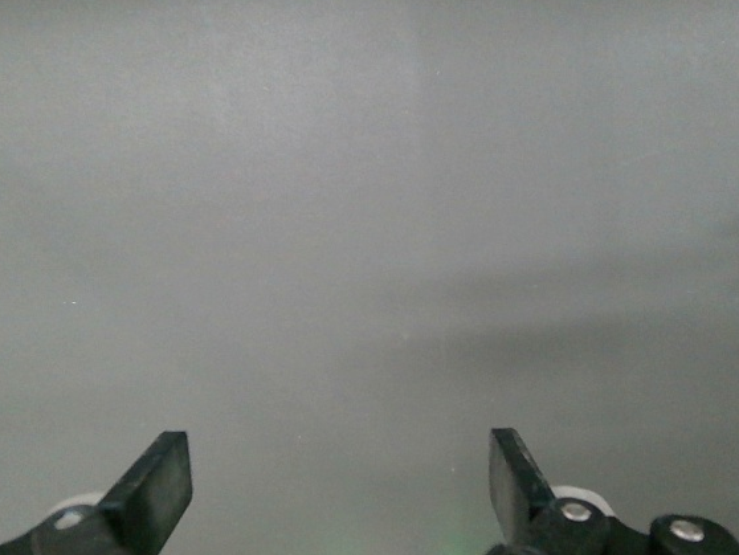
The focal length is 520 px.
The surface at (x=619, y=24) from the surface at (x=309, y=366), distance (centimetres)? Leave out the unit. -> 49.9
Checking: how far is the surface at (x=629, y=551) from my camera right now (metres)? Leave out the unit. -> 0.100
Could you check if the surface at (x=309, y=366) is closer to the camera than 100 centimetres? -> yes
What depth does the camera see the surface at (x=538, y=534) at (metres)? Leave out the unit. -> 0.101
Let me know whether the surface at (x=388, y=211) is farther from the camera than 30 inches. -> no
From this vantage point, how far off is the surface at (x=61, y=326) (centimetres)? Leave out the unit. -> 61.1
